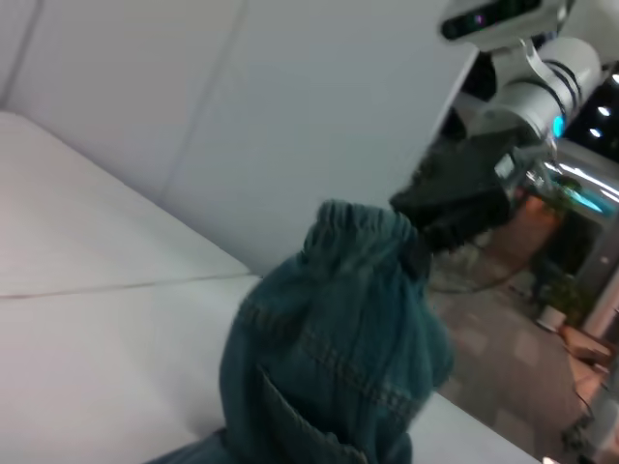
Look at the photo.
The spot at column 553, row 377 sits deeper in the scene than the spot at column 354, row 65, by 3.455 metres.
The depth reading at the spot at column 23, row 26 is 1.132 metres.
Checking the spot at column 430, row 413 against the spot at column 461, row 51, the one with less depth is the spot at column 430, row 413.
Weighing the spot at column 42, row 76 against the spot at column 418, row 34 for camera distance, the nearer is the spot at column 418, row 34.
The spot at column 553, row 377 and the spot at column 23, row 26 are 4.307 metres apart.
